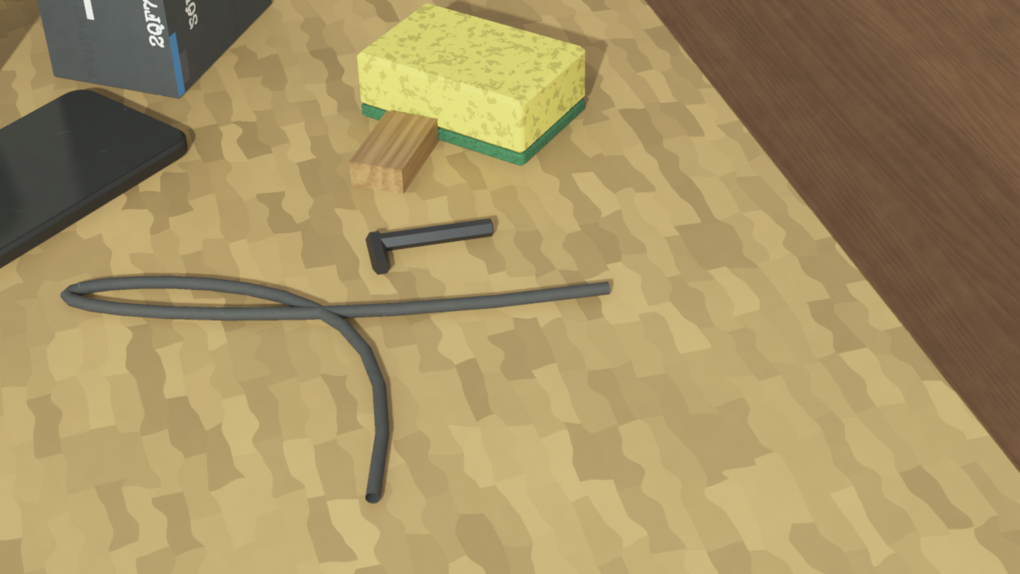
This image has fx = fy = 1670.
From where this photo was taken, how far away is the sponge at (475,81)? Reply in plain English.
That's 71.3 cm.

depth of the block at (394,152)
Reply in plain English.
Maybe 70.8 cm.

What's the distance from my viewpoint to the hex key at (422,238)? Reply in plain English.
It's about 67.1 cm away.

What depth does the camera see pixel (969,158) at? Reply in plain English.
It's 222.5 cm away.

